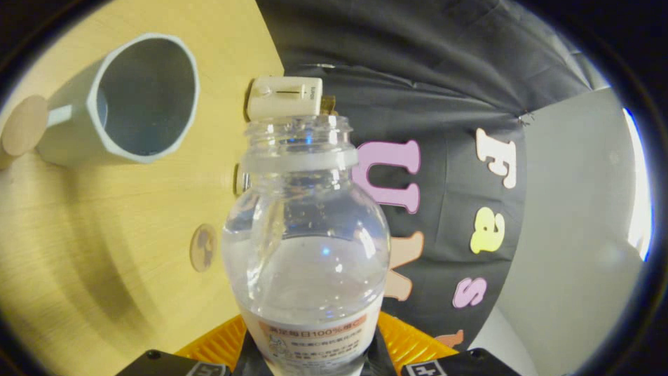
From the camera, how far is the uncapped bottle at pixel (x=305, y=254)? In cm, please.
Estimated at 7.1 cm.
